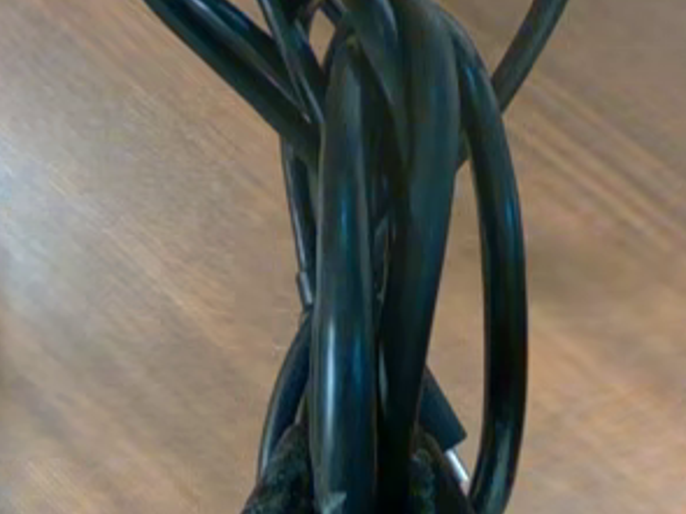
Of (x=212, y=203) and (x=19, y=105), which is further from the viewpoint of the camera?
(x=19, y=105)

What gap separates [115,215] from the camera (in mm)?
403

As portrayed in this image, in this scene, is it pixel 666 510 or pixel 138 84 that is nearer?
pixel 666 510

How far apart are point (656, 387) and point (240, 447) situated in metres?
0.194

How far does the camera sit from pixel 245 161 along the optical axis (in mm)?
398

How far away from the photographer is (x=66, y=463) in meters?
0.376

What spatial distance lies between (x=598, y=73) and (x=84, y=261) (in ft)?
0.932

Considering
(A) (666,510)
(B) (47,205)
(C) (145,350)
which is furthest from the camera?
(B) (47,205)

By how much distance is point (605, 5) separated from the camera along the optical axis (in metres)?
0.388

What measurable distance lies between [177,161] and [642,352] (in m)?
0.252

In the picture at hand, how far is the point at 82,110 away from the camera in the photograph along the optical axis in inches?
16.57

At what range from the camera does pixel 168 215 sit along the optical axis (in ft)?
1.306

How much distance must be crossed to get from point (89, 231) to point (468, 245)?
0.197 m

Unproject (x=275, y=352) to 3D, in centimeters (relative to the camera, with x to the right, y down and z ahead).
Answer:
(-3.2, 4.6, 37.3)

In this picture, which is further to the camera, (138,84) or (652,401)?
(138,84)

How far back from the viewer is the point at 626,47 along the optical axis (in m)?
0.381

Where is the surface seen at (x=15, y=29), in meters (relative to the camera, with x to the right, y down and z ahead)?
(-0.192, -0.134, 0.441)

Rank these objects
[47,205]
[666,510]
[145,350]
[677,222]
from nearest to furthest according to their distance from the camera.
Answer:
[666,510] < [677,222] < [145,350] < [47,205]

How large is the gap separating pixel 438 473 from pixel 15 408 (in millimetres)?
354

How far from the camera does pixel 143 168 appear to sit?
406mm

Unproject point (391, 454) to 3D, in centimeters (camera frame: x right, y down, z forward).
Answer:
(0.5, 2.0, 7.8)

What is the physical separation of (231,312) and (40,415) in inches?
4.17

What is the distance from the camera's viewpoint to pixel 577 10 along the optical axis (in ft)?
1.279
